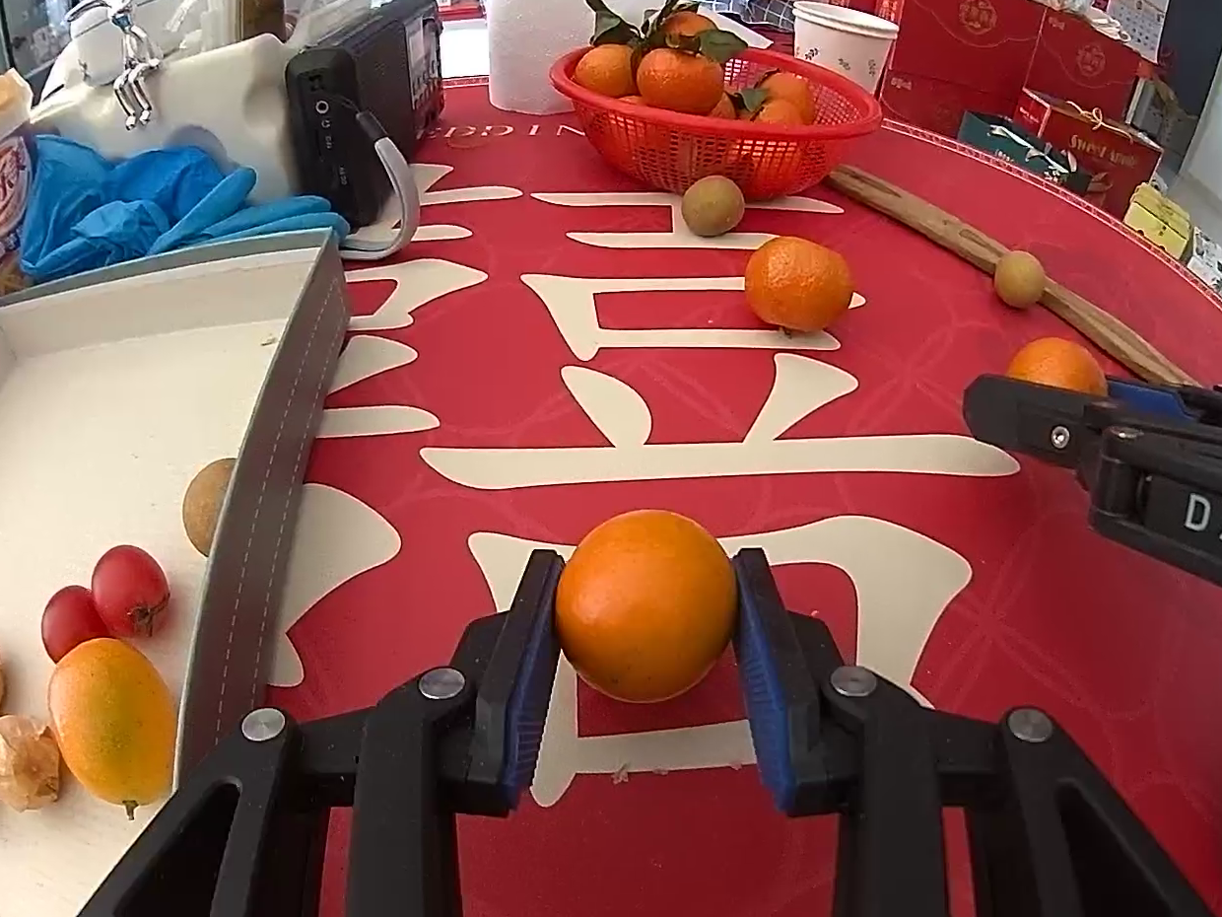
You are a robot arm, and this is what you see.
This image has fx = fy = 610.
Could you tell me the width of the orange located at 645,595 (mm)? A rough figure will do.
~31 millimetres

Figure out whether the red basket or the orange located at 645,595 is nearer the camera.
the orange

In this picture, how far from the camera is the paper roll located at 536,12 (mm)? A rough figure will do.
~307 millimetres

